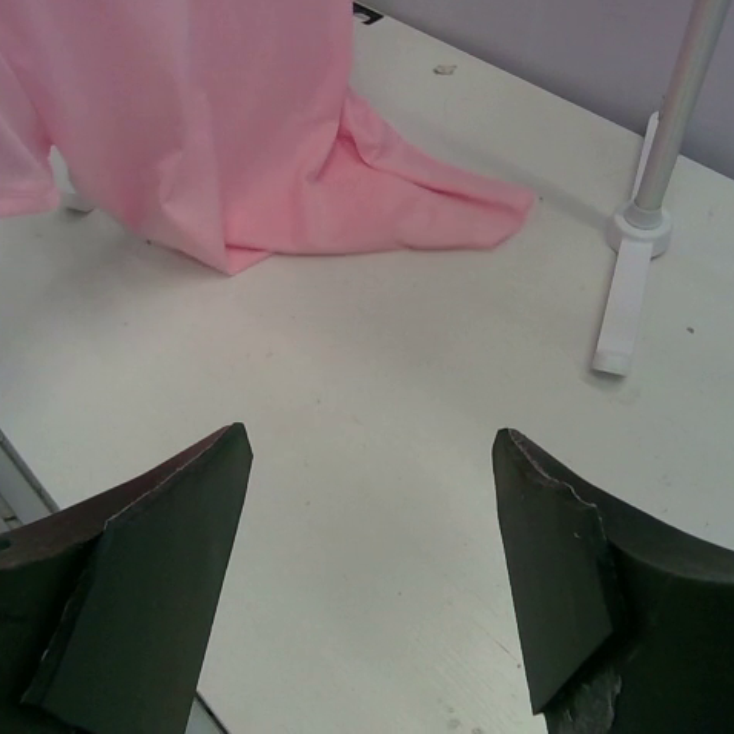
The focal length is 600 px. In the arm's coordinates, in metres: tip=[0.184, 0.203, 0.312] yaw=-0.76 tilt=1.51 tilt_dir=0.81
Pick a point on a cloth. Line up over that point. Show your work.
Cloth: at (204, 119)
Where the gripper would land: (397, 667)
Offset right in the image ≈ -0.156 m
Offset up in the image ≈ 0.383 m
Image right, in the arm's axes = (cos(yaw), sin(yaw)) = (cos(-0.76), sin(-0.76)) = (0.725, -0.689)
Image up, in the arm's axes = (-sin(yaw), cos(yaw)) = (0.689, 0.725)
Move = offset right × image right + offset up × image up = -0.156 × (0.725, -0.689) + 0.383 × (0.689, 0.725) = (0.151, 0.385) m
New position = tip + move = (0.184, 0.203) + (0.151, 0.385) = (0.335, 0.588) m
Distance to move = √(0.151² + 0.385²) = 0.414 m
Lined up before moving (within 0.02 m)? 0.414 ≥ 0.02, so no
